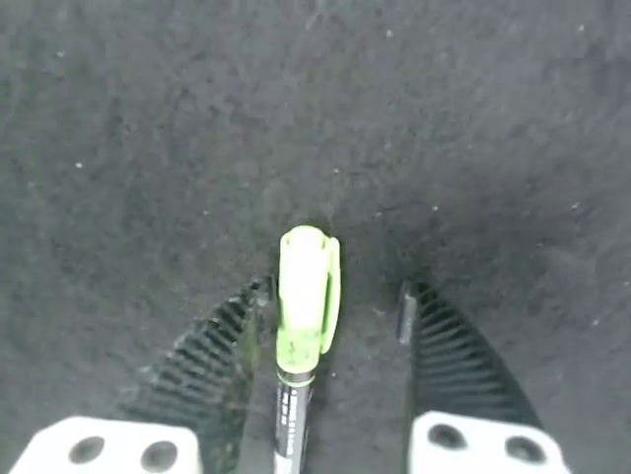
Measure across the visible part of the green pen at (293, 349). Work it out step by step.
Real size ~ 1.5 cm
Endpoints: (276, 349), (327, 351)
Size in pixels = sqrt((327 - 276)**2 + (351 - 349)**2) = 51 px
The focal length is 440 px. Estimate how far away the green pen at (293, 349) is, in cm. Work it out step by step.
Distance = focal length * real size / size in pixels = 440 * 1.5 / 51 = 12.9 cm
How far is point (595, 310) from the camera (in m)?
0.123
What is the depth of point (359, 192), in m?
0.110
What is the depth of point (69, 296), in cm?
13.6
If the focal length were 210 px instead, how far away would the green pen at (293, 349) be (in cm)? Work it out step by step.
Distance = focal length * real size / size in pixels = 210 * 1.5 / 51 = 6.2 cm
